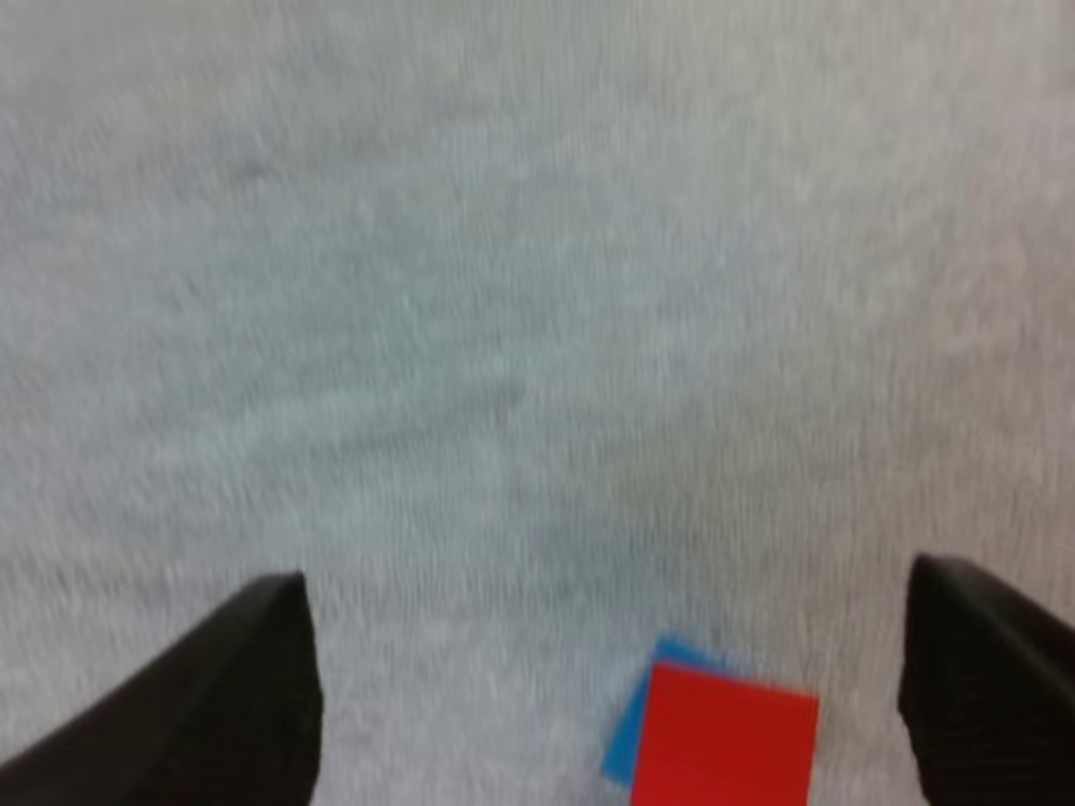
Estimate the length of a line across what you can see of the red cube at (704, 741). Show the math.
Real span ≈ 3.8 cm
Opposite edges: (644, 733), (812, 756)
Span in the image = sqrt((812 - 644)^2 + (756 - 733)^2) = 170 px
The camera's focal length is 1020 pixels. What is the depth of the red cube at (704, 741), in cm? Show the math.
Distance = focal length * real span / span in the image = 1020 * 3.8 / 170 = 22.8 cm
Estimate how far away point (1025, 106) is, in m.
0.353
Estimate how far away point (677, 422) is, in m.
0.334
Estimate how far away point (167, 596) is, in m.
0.331
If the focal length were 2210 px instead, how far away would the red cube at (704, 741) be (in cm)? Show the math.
Distance = focal length * real span / span in the image = 2210 * 3.8 / 170 = 49.4 cm
